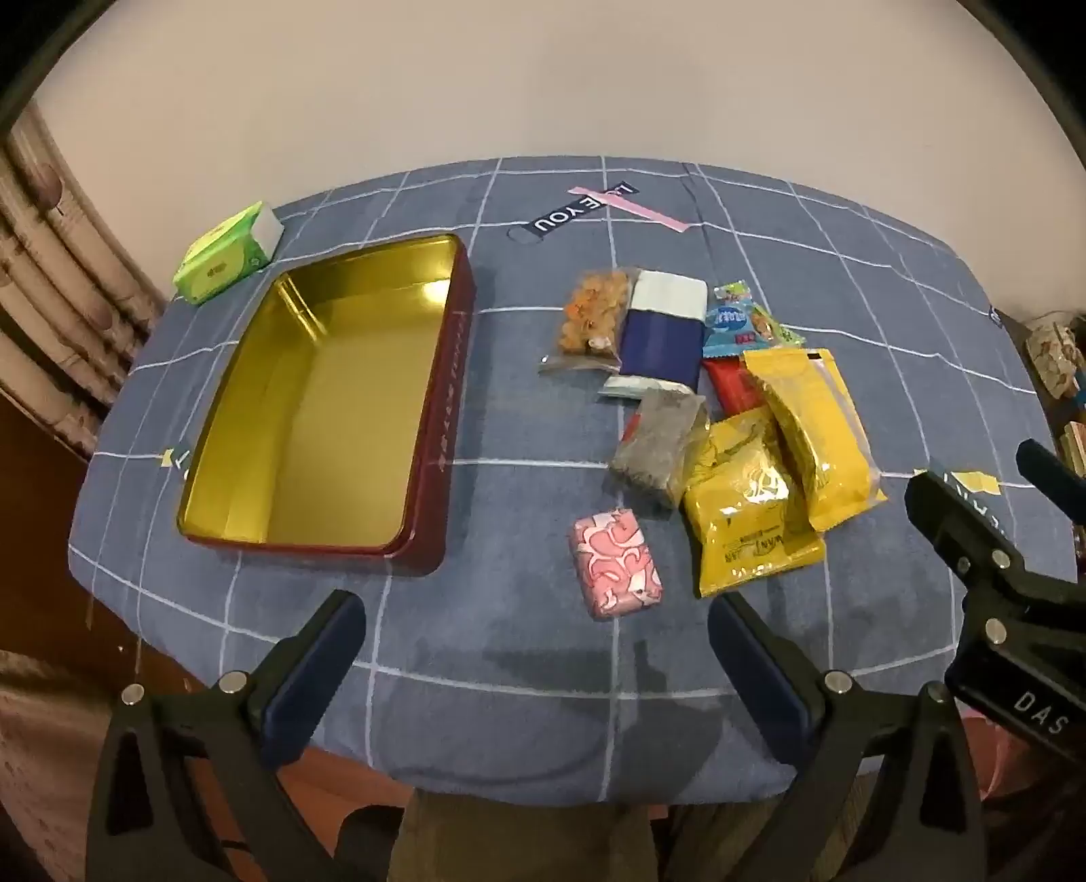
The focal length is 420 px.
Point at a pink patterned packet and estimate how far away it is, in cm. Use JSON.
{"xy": [620, 580], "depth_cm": 18.3}
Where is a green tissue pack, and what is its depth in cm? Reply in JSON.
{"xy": [239, 246], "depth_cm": 34.1}
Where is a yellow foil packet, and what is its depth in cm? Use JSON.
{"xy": [744, 507], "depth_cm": 19.2}
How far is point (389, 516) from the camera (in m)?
0.232
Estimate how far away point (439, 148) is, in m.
0.409
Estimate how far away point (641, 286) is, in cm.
27.4
